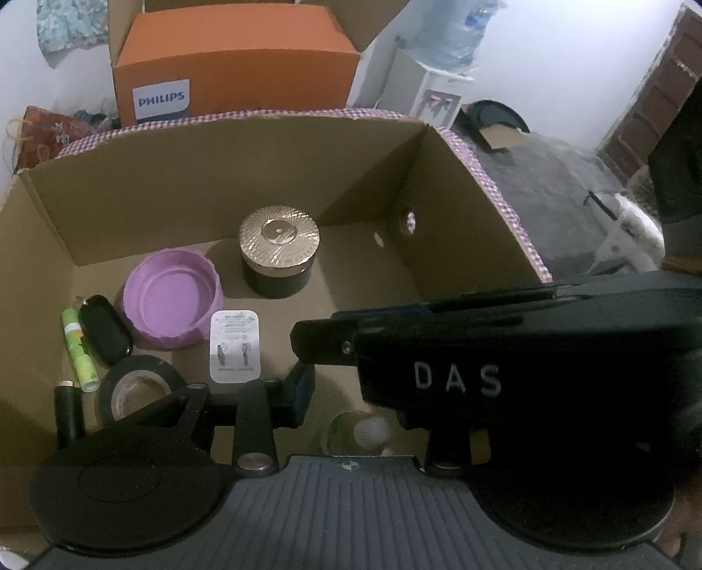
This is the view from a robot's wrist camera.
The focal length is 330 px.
- How far apart, point to point, are the point at (497, 35) and the white plug near (235, 347) in centimetres? Format: JSON
- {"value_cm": 172.6}
- How far apart, point to point, are the point at (367, 100) and the green tube near (79, 351) in centimetres? Format: JSON
- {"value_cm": 147.3}
- How far apart, point to point, are the gold-lidded dark jar near (279, 252) and the purple lid near (171, 303) in centimetres? Format: JSON
- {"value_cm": 8.4}
- How far apart, point to point, are the orange box near (237, 62) and the black fob near (105, 331) in centimetres? Format: JSON
- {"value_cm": 43.9}
- How far apart, point to point, are the cardboard box near (198, 189) and the black tape roll near (138, 390) in centimetres? Format: JSON
- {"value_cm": 13.9}
- How far apart, point to point, are the point at (397, 261) and the point at (330, 142) in centimetres? Format: JSON
- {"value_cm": 11.8}
- Camera-to-green tube near (79, 351) range in centimetres? Format: JSON
- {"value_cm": 16.0}
- Work out how far the black tape roll near (138, 390) is from the camera's viewpoint. Give it in centimetres. Format: JSON
- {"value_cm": 16.8}
